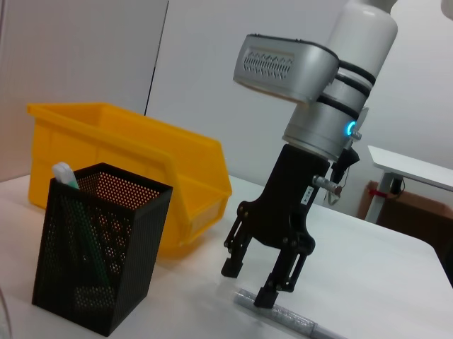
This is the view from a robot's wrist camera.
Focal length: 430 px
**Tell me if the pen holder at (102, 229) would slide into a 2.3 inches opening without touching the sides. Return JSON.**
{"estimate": false}

